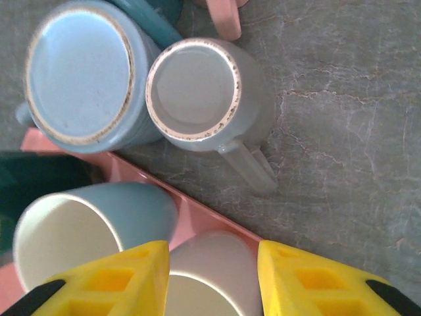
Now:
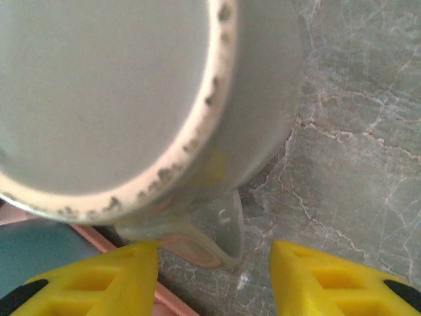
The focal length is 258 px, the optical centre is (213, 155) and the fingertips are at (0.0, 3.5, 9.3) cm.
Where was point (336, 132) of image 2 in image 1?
[308, 93]
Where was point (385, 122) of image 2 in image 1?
[334, 81]
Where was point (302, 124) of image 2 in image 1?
[288, 93]
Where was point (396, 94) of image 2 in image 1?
[336, 65]
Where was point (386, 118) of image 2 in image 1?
[334, 79]
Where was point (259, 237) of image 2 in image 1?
[276, 169]
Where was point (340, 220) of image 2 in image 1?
[323, 145]
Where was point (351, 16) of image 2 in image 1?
[301, 30]
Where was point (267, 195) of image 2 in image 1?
[275, 140]
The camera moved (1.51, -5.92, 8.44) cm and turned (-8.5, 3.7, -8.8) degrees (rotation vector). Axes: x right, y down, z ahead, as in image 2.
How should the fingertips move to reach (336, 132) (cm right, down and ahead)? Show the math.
Same point in image 1: (308, 93)
Lens distortion: small
With the camera's turn undone = (308, 93) rotated by (8.5, -3.7, 8.8) degrees = (305, 67)
Shift in y = 67 − 132 = -65 px
Pixels from centre = 67 − 155 = -88 px
Depth = (focal length × move down − pixels from centre × move ahead) ÷ shift = (258 × (-5.92) − (-88) × 8.44) ÷ (-65) = (-1527.36 − (-742.72)) ÷ (-65) = -784.64 ÷ (-65) = 12.1 cm
Right of the camera = (x − centre x) × depth ÷ focal length = (336 − 213) × 12.1 ÷ 258 = 5.8 cm
Down from the camera = (y − centre y) × depth ÷ focal length = (132 − 155) × 12.1 ÷ 258 = -1.1 cm
Offset = (right, down, depth) − fingertips = (5.8, -1.1, 12.1) − (0.0, 3.5, 9.3) = (5.8, -4.6, 2.8) cm
Would the fingertips close on that exact spot? no
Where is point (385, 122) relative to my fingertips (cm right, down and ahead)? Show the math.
Same point in image 1: (334, 81)
Lens distortion: small
With the camera's turn undone = (334, 81) rotated by (8.5, -3.7, 8.8) degrees = (333, 60)
Shift in y = 60 − 122 = -62 px
Pixels from centre = 60 − 155 = -95 px
Depth = (focal length × move down − pixels from centre × move ahead) ÷ shift = (258 × (-5.92) − (-95) × 8.44) ÷ (-62) = (-1527.36 − (-801.8)) ÷ (-62) = -725.56 ÷ (-62) = 11.7 cm
Right of the camera = (x − centre x) × depth ÷ focal length = (385 − 213) × 11.7 ÷ 258 = 7.8 cm
Down from the camera = (y − centre y) × depth ÷ focal length = (122 − 155) × 11.7 ÷ 258 = -1.5 cm
Offset = (right, down, depth) − fingertips = (7.8, -1.5, 11.7) − (0.0, 3.5, 9.3) = (7.8, -5.0, 2.4) cm
Would the fingertips close on that exact spot? no
